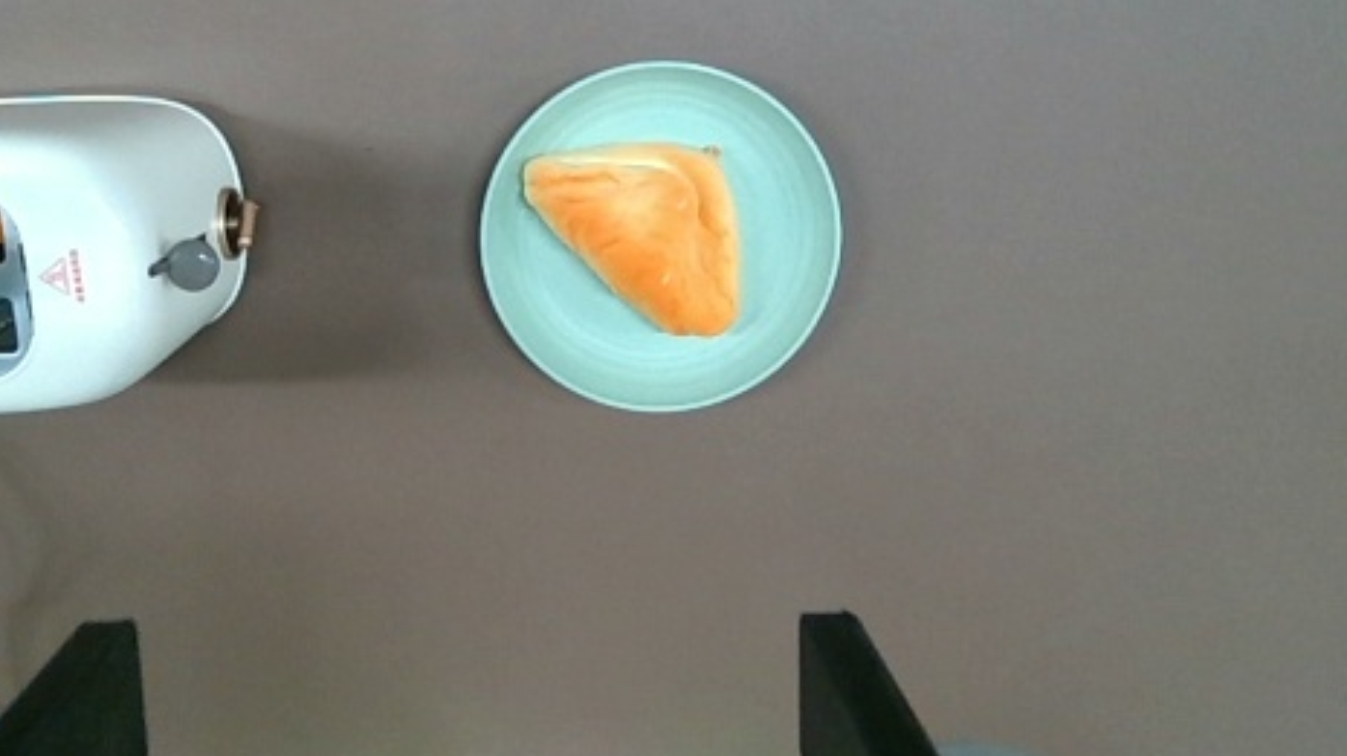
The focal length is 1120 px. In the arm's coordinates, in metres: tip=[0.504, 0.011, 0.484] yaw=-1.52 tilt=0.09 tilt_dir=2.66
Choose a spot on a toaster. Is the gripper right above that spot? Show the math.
Toaster: at (111, 256)
Spot straight below the gripper: (574, 148)
Gap right in the image ≈ -0.198 m
Gap up in the image ≈ -0.026 m
Image right, in the arm's axes = (cos(yaw), sin(yaw)) = (cos(-1.52), sin(-1.52)) = (0.051, -0.999)
Image up, in the arm's axes = (-sin(yaw), cos(yaw)) = (0.999, 0.051)
Move = gap right * image right + gap up * image up = -0.198 * (0.051, -0.999) + (-0.026) * (0.999, 0.051) = (-0.036, 0.196) m
Target = tip + move = (0.504, 0.011) + (-0.036, 0.196) = (0.468, 0.207) m
Length of the move = sqrt((-0.036)^2 + 0.196^2) = 0.199 m
Lined up (within 0.02 m)? 0.199 >= 0.02, so no
